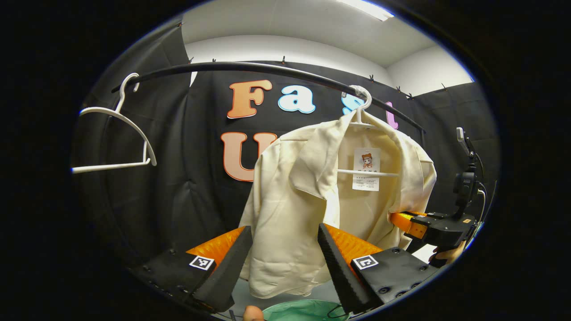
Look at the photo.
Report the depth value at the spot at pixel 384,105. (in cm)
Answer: 27.9 cm
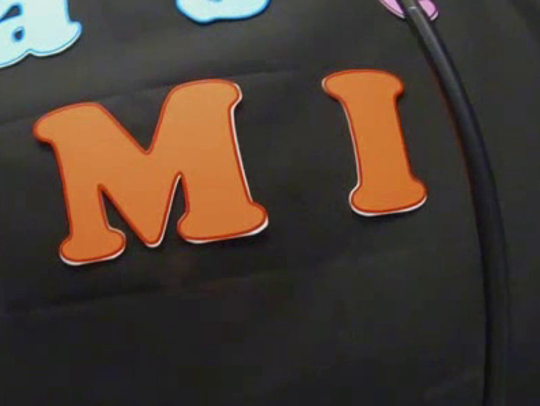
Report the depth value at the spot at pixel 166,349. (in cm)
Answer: 75.4 cm
